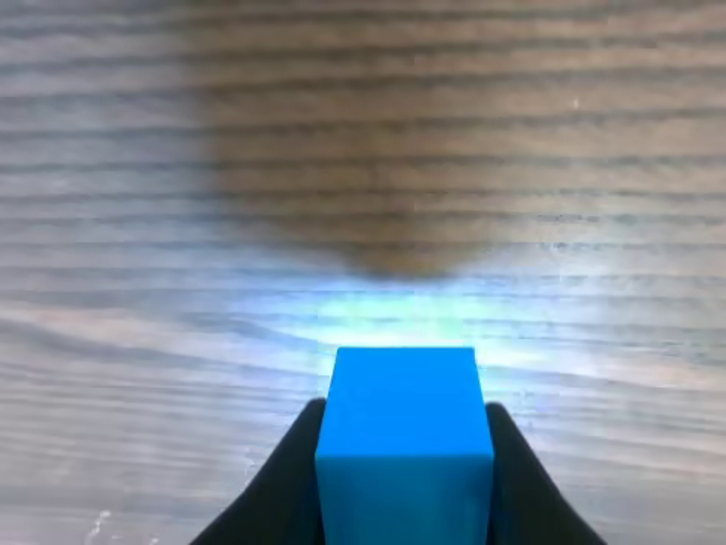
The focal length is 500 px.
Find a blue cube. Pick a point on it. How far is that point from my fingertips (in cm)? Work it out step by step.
Where the fingertips would meet: pixel (413, 430), depth ≈ 9.9 cm
Blue cube: pixel (406, 454), depth ≈ 7.3 cm
Ahead = object depth - fingertip depth = 7.3 - 9.9 = -2.6 cm
Right of the fingertips ≈ -0.1 cm
Down from the fingertips ≈ -0.4 cm
Distance = √(ahead² + right² + down²) = √((-2.6)² + (-0.1)² + (-0.4)²) = 2.6 cm
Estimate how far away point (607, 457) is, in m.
0.164
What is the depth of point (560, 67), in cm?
11.5
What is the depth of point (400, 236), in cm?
13.3
